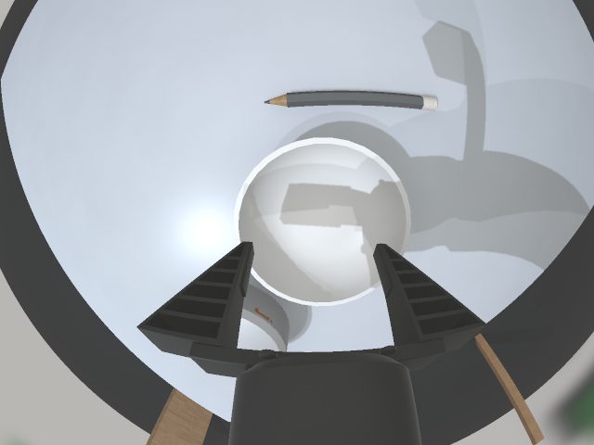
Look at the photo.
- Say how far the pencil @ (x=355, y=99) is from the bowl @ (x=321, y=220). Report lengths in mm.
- ~75 millimetres
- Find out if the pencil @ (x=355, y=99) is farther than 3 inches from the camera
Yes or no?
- Yes
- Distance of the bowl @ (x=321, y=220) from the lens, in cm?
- ~14.3 centimetres
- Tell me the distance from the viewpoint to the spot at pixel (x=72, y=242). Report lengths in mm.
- ~173 millimetres
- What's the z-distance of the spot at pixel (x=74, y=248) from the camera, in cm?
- ~17.5 centimetres
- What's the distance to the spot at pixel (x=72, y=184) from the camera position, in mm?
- ~151 millimetres
